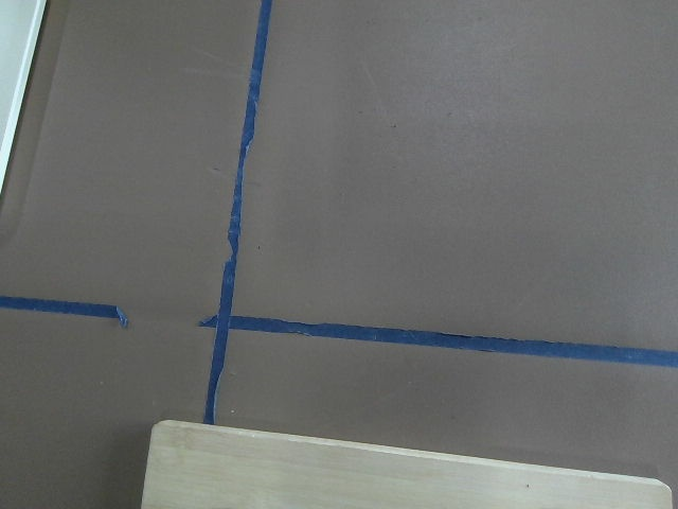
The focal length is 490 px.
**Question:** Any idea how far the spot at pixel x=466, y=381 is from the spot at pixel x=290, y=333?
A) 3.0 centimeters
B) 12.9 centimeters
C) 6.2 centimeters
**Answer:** B

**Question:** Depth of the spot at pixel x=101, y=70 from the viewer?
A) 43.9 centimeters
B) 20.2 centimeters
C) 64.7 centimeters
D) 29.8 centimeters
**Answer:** A

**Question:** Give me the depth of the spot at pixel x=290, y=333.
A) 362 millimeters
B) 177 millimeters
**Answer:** A

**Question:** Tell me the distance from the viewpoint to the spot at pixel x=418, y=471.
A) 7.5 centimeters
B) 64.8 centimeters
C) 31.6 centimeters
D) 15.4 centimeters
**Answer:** C

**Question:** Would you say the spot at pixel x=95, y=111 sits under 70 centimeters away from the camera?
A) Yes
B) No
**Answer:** A

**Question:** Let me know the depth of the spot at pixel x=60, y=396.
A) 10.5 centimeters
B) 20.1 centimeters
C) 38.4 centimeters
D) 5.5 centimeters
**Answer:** C

